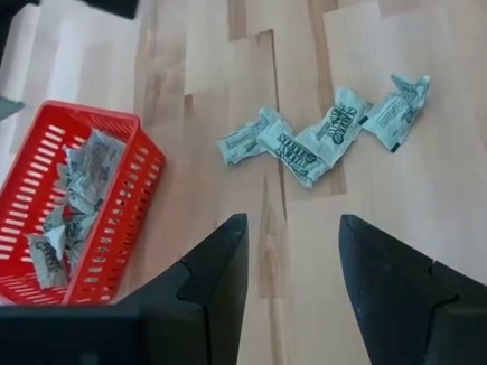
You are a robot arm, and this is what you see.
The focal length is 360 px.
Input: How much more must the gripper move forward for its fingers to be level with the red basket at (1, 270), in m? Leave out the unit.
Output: 0.143
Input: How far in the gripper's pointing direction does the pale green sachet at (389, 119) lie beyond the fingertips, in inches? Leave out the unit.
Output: 5.5
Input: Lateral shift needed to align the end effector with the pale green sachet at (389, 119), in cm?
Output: right 7.4
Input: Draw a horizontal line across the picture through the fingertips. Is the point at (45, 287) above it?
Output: no
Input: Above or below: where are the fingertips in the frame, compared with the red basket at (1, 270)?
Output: above
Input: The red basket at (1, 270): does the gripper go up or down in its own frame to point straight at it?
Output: down
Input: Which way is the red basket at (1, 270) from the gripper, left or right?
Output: left
